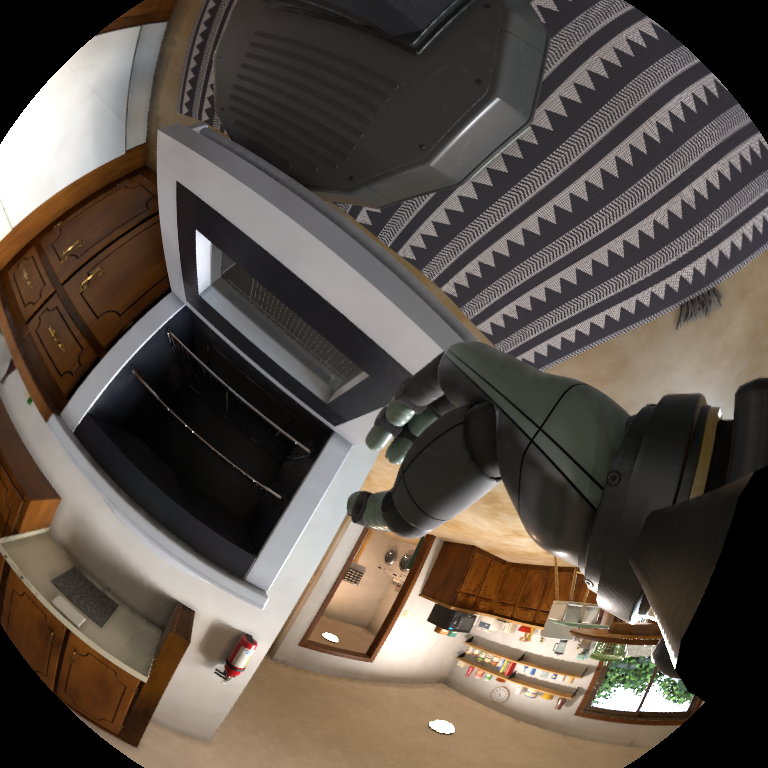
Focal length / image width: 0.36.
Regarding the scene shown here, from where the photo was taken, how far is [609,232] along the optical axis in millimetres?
366

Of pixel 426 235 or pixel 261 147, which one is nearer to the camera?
pixel 261 147

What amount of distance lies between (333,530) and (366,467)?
40.2 cm

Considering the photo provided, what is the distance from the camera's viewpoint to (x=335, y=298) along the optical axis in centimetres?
36.4

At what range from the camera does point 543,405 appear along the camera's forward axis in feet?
0.230

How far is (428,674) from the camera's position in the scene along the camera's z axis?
2.465 m

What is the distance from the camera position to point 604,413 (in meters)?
0.056

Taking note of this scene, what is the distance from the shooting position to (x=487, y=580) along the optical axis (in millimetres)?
2868

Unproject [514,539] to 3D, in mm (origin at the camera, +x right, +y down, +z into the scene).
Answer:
(1269, 1512, 2146)

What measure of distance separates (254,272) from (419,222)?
40.0 centimetres

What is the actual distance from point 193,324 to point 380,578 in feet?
21.795

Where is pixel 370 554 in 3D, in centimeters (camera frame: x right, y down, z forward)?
(-31.0, 391.6, 542.5)

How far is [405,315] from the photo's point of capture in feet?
1.088

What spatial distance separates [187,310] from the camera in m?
0.681

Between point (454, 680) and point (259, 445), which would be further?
point (454, 680)

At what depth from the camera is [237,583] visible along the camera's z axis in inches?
18.81

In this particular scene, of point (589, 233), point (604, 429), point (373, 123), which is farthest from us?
point (589, 233)

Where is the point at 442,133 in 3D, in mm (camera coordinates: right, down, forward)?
(70, -299, 223)

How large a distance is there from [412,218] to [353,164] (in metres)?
0.304

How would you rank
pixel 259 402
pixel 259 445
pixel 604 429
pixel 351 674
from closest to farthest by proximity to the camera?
pixel 604 429
pixel 259 402
pixel 259 445
pixel 351 674

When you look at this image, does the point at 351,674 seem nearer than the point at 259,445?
No

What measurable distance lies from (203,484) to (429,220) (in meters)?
1.265

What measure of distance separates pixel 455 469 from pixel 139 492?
30.20 inches
